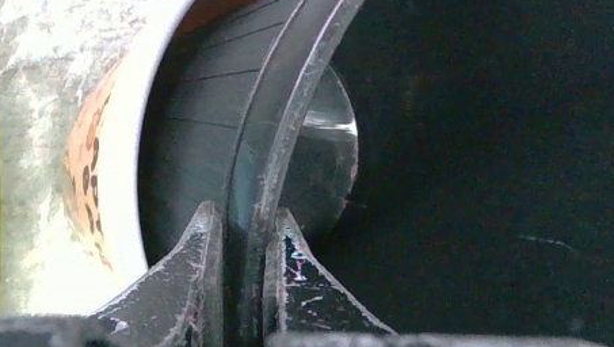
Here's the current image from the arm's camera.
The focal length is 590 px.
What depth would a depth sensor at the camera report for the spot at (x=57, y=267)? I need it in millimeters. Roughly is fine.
445
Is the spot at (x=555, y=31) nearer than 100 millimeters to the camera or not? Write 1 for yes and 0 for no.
0
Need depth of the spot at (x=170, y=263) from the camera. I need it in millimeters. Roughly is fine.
101
